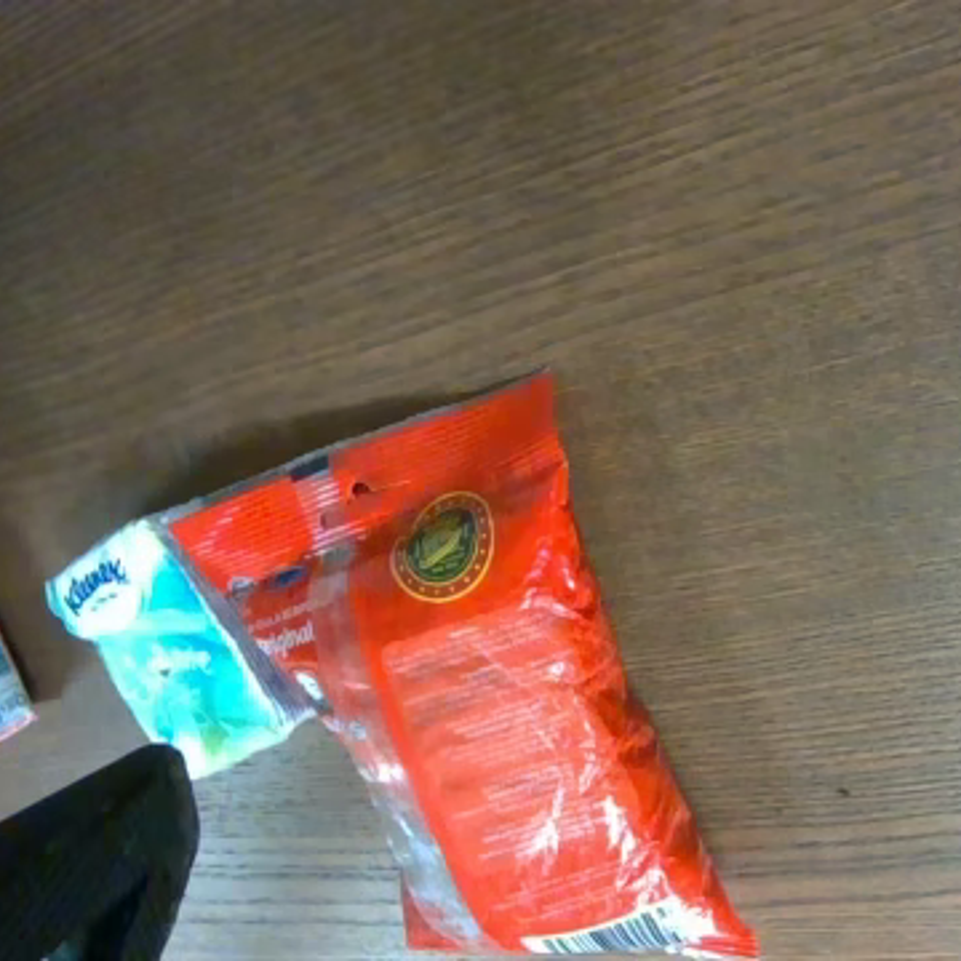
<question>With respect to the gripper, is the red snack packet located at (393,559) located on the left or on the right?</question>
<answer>left</answer>
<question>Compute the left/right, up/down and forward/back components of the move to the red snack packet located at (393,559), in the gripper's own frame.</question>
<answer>left by 2.1 in, down by 1.5 in, forward by 4.6 in</answer>
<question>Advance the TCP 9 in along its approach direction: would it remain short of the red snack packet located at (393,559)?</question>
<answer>no</answer>
